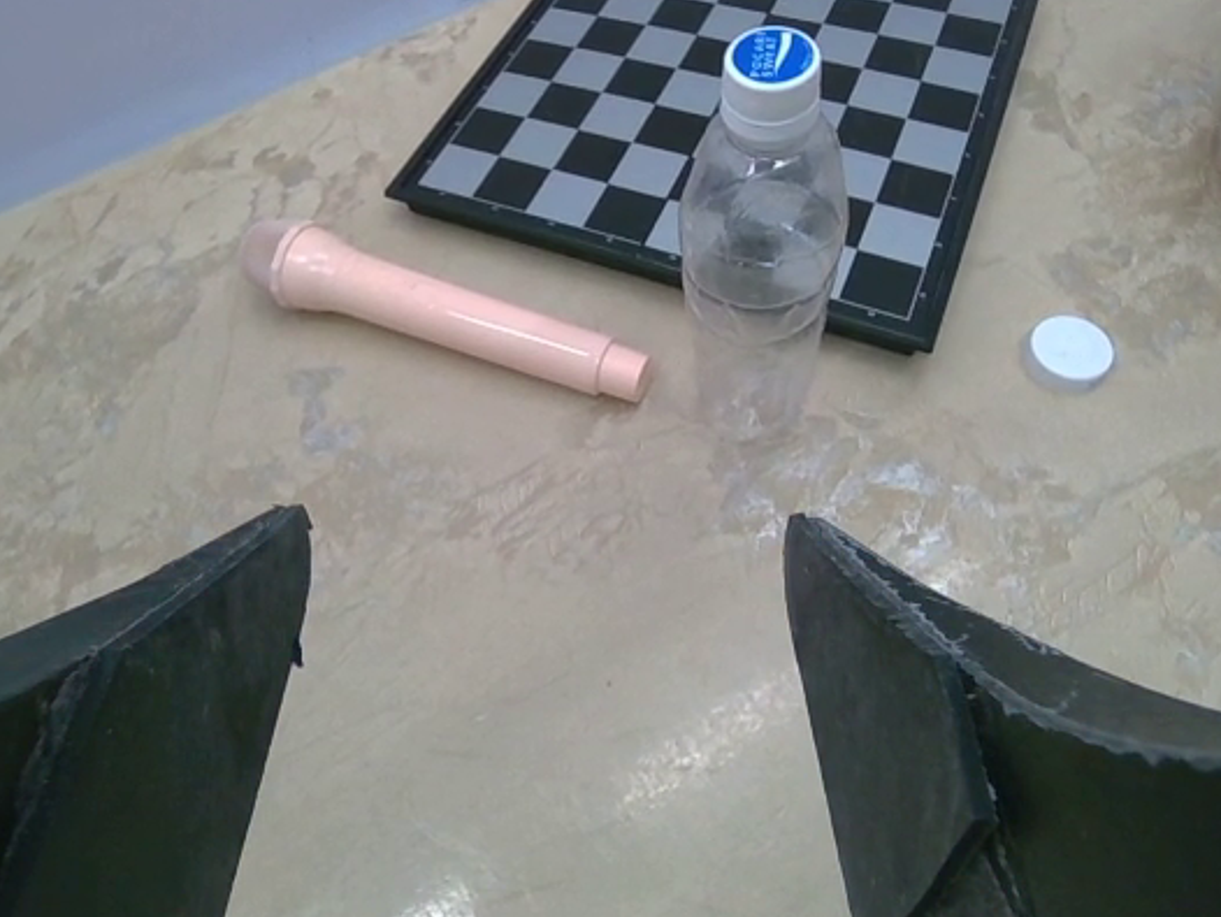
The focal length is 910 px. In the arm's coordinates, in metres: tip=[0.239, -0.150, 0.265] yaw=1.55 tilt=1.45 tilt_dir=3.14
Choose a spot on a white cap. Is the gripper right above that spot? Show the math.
White cap: at (774, 61)
Spot straight below the gripper: (644, 807)
Error right in the image ≈ 0.058 m
Error up in the image ≈ 0.171 m
Image right, in the arm's axes = (cos(yaw), sin(yaw)) = (cos(1.55), sin(1.55)) = (0.021, 1.000)
Image up, in the arm's axes = (-sin(yaw), cos(yaw)) = (-1.000, 0.021)
Move = error right * image right + error up * image up = 0.058 * (0.021, 1.000) + 0.171 * (-1.000, 0.021) = (-0.170, 0.062) m
New position = tip + move = (0.239, -0.150) + (-0.170, 0.062) = (0.069, -0.088) m
Distance to move = sqrt((-0.170)^2 + 0.062^2) = 0.181 m
Lined up (within 0.02 m)? 0.181 >= 0.02, so no
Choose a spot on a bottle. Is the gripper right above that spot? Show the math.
Bottle: at (762, 210)
Spot straight below the gripper: (644, 807)
Error right in the image ≈ 0.055 m
Error up in the image ≈ 0.156 m
Image right, in the arm's axes = (cos(yaw), sin(yaw)) = (cos(1.55), sin(1.55)) = (0.021, 1.000)
Image up, in the arm's axes = (-sin(yaw), cos(yaw)) = (-1.000, 0.021)
Move = error right * image right + error up * image up = 0.055 * (0.021, 1.000) + 0.156 * (-1.000, 0.021) = (-0.155, 0.058) m
New position = tip + move = (0.239, -0.150) + (-0.155, 0.058) = (0.084, -0.092) m
Distance to move = sqrt((-0.155)^2 + 0.058^2) = 0.165 m
Lined up (within 0.02 m)? 0.165 >= 0.02, so no
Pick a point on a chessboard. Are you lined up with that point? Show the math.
Chessboard: at (562, 152)
Spot straight below the gripper: (644, 807)
Error right in the image ≈ -0.035 m
Error up in the image ≈ 0.350 m
Image right, in the arm's axes = (cos(yaw), sin(yaw)) = (cos(1.55), sin(1.55)) = (0.021, 1.000)
Image up, in the arm's axes = (-sin(yaw), cos(yaw)) = (-1.000, 0.021)
Move = error right * image right + error up * image up = -0.035 * (0.021, 1.000) + 0.350 * (-1.000, 0.021) = (-0.351, -0.028) m
New position = tip + move = (0.239, -0.150) + (-0.351, -0.028) = (-0.112, -0.178) m
Distance to move = sqrt((-0.351)^2 + (-0.028)^2) = 0.352 m
Lined up (within 0.02 m)? 0.352 >= 0.02, so no
